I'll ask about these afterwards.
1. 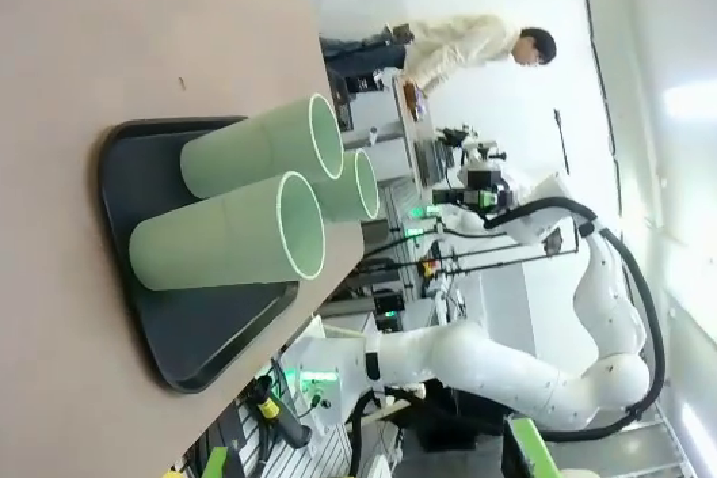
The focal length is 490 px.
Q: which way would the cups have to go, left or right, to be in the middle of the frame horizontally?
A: right
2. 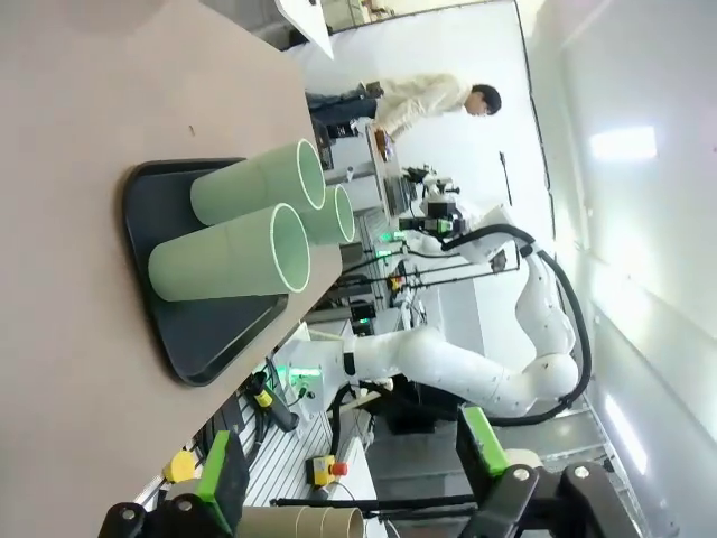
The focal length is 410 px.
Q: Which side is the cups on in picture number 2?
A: left
